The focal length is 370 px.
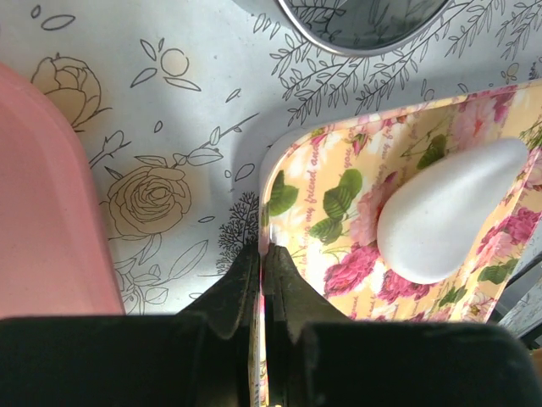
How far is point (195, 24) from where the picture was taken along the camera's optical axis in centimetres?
9.9

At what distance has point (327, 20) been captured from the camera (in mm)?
117

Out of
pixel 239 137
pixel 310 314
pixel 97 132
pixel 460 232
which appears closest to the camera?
pixel 310 314

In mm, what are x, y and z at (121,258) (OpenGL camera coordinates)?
(-51, -19, -124)

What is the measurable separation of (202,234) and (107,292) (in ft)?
0.125

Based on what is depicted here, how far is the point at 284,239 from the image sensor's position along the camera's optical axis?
0.152m

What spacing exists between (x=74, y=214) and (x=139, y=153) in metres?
0.026

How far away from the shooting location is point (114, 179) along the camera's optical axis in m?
0.109

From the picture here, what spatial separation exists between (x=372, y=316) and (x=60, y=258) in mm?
176

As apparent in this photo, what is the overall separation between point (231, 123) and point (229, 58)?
0.065ft

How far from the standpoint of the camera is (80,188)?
0.103 meters

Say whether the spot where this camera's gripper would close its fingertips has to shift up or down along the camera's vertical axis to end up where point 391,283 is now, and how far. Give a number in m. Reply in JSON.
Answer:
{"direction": "down", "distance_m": 0.027}

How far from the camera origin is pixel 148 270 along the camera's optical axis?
0.132 metres

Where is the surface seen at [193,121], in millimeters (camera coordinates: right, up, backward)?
(-24, 25, -112)

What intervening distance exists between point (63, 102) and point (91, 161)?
0.70 inches

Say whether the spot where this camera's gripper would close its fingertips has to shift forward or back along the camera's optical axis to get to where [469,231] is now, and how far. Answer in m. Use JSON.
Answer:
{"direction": "forward", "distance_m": 0.040}

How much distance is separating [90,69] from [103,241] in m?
0.053

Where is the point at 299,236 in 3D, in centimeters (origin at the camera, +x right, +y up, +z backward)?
(1.2, -1.4, -15.6)

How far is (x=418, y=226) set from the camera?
0.169 metres

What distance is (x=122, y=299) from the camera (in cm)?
13.3

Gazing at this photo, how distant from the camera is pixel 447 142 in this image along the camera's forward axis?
0.574 ft

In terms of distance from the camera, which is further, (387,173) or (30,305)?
(387,173)

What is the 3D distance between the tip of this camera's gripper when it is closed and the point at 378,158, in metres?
0.063

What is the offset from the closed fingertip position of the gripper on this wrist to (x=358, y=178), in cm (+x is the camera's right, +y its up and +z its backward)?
(4.0, 3.1, -0.7)

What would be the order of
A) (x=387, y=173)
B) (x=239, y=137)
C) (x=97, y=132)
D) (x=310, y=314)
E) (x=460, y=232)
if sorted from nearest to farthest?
(x=310, y=314) → (x=97, y=132) → (x=239, y=137) → (x=387, y=173) → (x=460, y=232)

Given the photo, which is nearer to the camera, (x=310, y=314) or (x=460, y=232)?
(x=310, y=314)
